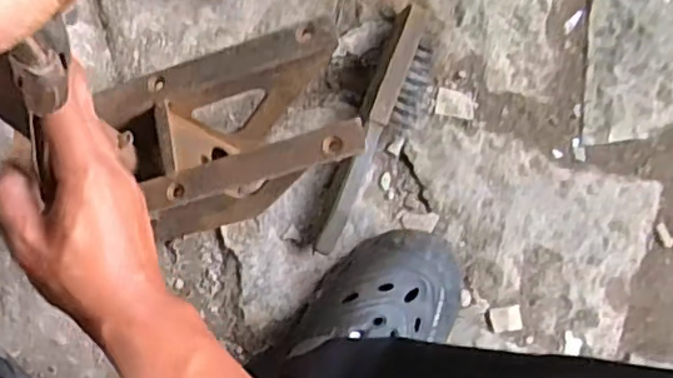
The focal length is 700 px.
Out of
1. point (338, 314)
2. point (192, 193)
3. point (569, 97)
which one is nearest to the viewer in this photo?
point (192, 193)

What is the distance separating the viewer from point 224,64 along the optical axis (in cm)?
48.6

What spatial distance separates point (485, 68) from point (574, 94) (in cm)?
9.5

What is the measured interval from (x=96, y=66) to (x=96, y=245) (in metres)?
0.325

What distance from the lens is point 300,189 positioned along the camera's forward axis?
637mm

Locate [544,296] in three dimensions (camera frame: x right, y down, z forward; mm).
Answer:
(191, 105, 706)

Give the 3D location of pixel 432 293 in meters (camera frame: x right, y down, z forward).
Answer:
(0.077, 0.090, 0.613)

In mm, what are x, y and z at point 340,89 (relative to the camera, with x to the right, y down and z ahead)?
(-1, -91, 678)

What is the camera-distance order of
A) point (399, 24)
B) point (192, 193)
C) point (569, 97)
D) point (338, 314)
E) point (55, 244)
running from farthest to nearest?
1. point (569, 97)
2. point (399, 24)
3. point (338, 314)
4. point (192, 193)
5. point (55, 244)

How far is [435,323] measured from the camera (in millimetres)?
617

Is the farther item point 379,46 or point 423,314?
point 379,46

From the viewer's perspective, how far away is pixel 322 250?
24.67 inches

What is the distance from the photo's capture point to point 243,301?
2.027ft

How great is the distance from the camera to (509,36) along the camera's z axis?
723 millimetres

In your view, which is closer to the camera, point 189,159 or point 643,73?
point 189,159

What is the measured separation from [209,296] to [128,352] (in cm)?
29.5

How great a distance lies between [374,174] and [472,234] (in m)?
0.108

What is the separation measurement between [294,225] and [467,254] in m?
0.170

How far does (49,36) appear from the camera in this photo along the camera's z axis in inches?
10.96

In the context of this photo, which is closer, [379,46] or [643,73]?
[379,46]

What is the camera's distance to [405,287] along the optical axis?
606 millimetres

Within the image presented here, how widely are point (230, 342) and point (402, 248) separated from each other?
0.173m

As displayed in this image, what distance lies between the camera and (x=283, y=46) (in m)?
0.477
